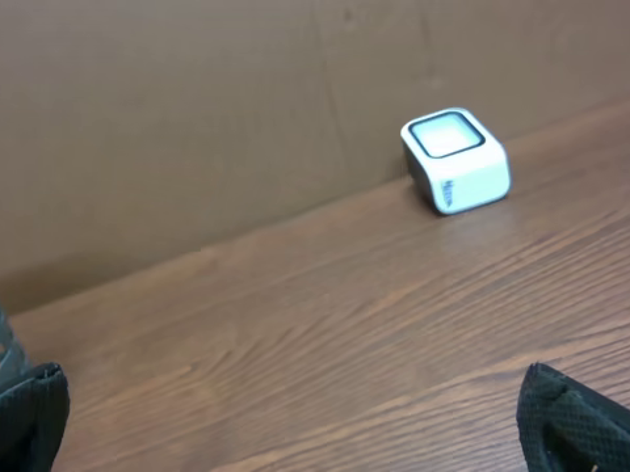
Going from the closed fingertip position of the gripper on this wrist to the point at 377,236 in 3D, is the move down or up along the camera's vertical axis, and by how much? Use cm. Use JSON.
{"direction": "up", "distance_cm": 3.3}

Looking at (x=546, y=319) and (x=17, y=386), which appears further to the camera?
(x=546, y=319)

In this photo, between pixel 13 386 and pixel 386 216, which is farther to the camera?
pixel 386 216

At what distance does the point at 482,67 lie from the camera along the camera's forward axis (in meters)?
0.627

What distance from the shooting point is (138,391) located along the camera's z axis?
1.278 feet

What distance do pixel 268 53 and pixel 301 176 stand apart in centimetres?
17.6

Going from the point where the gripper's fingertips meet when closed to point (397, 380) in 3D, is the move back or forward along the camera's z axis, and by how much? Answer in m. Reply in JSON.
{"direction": "forward", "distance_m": 0.230}

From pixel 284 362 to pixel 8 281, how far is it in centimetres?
50.4

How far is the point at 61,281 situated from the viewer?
629 mm

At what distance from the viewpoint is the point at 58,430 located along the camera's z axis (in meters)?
0.087

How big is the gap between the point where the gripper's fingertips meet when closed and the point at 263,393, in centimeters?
27.2

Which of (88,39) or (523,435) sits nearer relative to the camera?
(523,435)

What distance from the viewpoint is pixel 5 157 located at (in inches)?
21.65

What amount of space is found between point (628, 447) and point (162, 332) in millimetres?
462

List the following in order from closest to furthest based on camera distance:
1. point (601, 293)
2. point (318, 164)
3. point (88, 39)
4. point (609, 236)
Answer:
point (601, 293) < point (609, 236) < point (88, 39) < point (318, 164)

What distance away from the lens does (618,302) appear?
1.100ft

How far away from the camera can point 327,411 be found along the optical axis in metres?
0.316

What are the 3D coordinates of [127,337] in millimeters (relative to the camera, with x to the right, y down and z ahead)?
(-215, 117, 474)

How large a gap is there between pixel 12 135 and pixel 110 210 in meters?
0.157

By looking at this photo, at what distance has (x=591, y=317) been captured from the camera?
33.0 centimetres

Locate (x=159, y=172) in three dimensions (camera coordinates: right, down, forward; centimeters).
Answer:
(-22.3, -9.1, 59.5)

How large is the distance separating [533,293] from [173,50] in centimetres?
49.6

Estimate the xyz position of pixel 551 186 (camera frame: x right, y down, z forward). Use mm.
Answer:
(274, -57, 513)

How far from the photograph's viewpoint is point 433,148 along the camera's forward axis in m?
0.522

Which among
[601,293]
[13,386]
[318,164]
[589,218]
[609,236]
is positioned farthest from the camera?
[318,164]

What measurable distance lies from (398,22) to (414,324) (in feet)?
1.378

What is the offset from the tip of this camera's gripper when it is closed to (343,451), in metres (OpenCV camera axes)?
(0.026, 0.110, 0.189)
